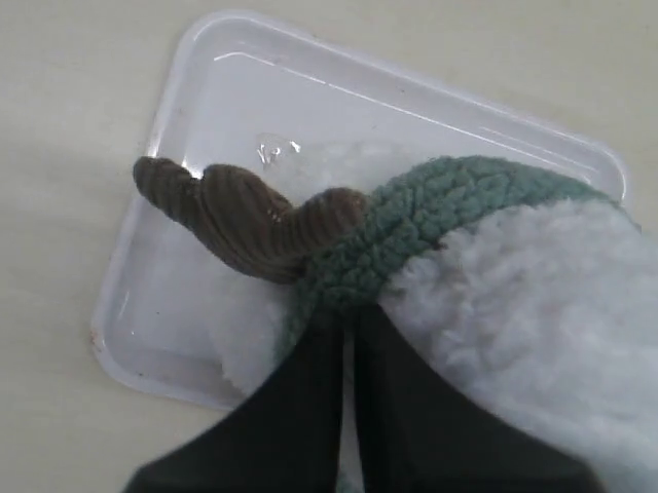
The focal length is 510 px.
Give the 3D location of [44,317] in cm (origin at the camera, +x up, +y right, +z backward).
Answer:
(-4.5, -13.7, -24.8)

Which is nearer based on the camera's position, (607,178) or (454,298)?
(454,298)

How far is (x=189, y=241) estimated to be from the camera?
26.0cm

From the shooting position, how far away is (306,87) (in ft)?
0.879

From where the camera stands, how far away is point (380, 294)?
0.119 meters

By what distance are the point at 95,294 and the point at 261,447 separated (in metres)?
0.218

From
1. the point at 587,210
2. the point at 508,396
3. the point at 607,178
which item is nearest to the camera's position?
the point at 508,396

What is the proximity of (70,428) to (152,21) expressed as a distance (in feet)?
0.676

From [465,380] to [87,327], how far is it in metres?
0.213

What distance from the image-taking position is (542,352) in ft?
0.306

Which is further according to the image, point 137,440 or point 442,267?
point 137,440

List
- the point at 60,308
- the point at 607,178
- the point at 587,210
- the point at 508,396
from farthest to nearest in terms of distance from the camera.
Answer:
the point at 607,178
the point at 60,308
the point at 587,210
the point at 508,396

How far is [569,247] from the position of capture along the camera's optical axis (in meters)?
0.107

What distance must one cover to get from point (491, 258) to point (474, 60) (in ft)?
0.679

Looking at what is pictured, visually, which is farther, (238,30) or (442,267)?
(238,30)

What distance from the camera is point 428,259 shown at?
11.6cm

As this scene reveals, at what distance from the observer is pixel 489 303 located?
102mm

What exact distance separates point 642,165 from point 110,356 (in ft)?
1.041

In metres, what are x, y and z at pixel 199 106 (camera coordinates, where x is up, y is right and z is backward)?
(0.061, -0.065, -0.259)

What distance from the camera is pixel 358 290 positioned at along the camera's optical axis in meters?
0.123

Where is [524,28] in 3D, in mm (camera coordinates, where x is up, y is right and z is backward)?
(113, 112, -291)

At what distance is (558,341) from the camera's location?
0.307ft

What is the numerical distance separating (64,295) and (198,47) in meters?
0.139
